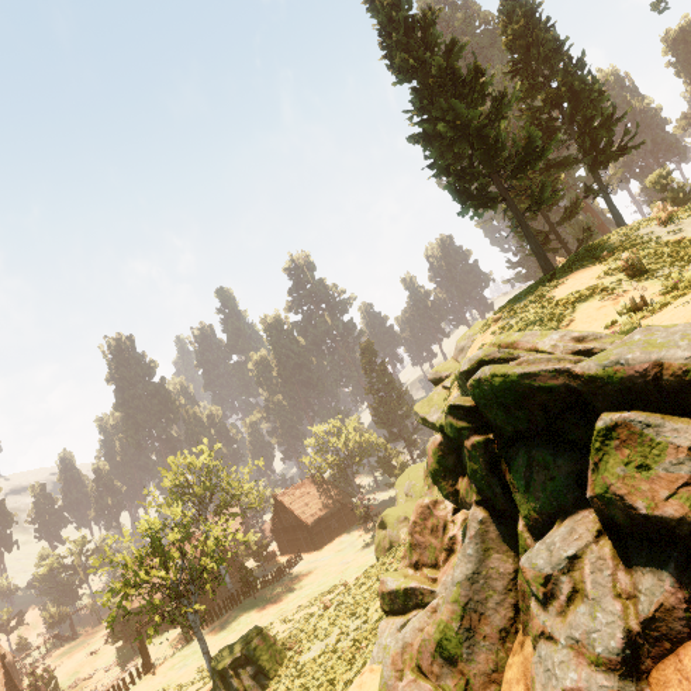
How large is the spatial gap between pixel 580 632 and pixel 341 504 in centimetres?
5687

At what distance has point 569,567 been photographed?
5.42 m

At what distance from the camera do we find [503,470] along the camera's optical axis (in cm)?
758

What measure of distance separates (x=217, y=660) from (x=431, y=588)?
1491 cm

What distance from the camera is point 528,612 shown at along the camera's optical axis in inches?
260

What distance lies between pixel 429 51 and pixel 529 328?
1422 cm

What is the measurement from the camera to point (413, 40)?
21869 millimetres

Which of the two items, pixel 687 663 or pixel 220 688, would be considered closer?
pixel 687 663

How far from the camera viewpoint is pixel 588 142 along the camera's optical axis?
25.7 m

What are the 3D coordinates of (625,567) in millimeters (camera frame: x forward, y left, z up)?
(5088, -3060, -2472)

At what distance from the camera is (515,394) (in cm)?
627

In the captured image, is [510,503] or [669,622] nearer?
[669,622]

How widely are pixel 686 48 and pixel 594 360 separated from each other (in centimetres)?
8898

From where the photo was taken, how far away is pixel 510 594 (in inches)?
288

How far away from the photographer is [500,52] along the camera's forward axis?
72.6m

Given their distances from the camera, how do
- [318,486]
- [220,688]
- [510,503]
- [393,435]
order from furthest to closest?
1. [393,435]
2. [318,486]
3. [220,688]
4. [510,503]

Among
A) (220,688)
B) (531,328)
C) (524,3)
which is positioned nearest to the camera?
(531,328)

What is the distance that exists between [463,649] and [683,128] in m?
89.6

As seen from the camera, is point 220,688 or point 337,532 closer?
point 220,688

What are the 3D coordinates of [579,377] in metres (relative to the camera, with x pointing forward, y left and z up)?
(5.74, -2.83, -0.43)

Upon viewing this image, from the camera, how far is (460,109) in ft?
66.2

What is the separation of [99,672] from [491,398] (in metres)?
59.4

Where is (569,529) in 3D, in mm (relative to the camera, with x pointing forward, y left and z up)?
(5708, -2753, -2315)
